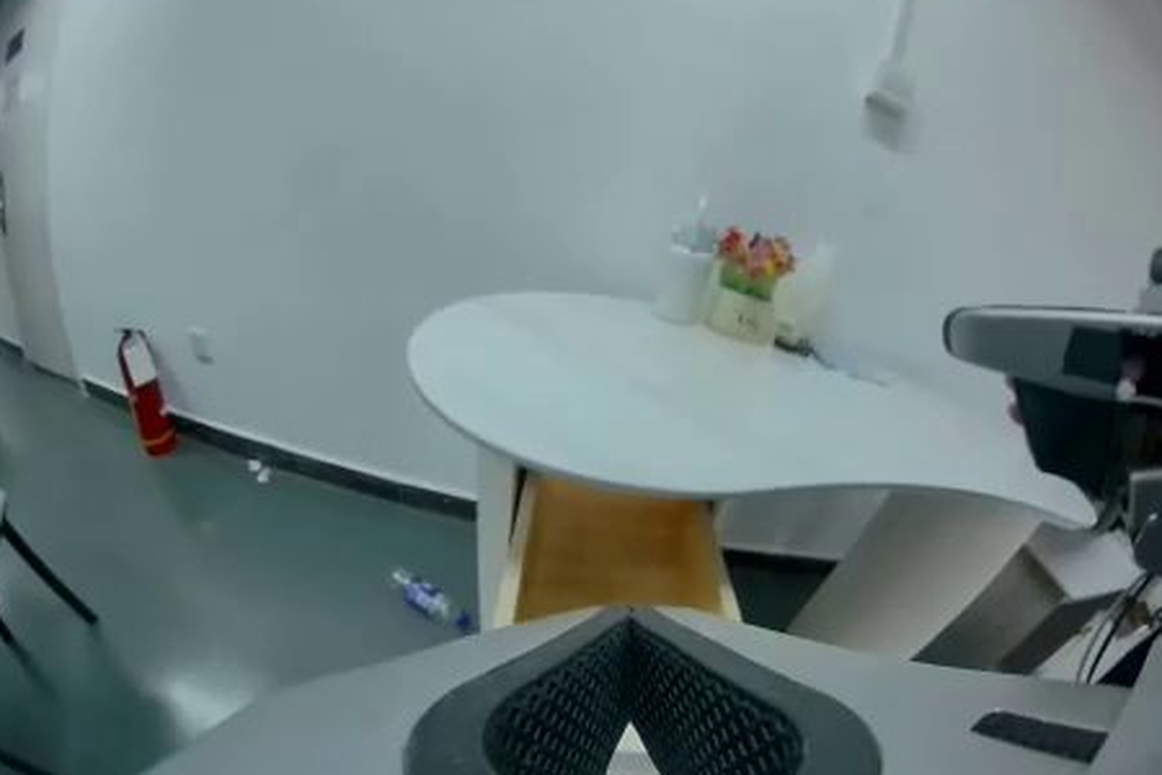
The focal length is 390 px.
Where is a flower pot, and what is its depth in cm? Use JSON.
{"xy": [739, 316], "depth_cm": 68.6}
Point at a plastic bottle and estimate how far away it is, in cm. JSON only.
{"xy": [422, 595], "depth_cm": 85.6}
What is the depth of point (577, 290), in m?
0.806
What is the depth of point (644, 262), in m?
0.776
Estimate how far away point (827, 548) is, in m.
1.147
